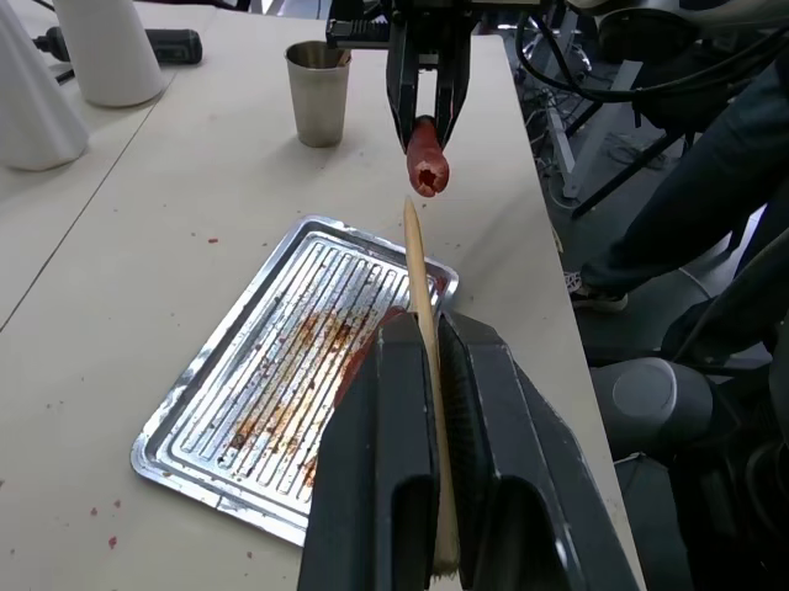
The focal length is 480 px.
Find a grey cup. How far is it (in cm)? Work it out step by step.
Pixel: (318, 92)
Edges: (291, 94), (345, 94)
Size in the image = 345 - 291 = 54 px
Real size: about 5.0 cm
Distance = focal length * real size / size in the image = 480 * 5.0 / 54 = 44.4 cm
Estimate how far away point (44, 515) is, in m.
0.252
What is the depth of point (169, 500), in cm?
25.7
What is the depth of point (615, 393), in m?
0.441
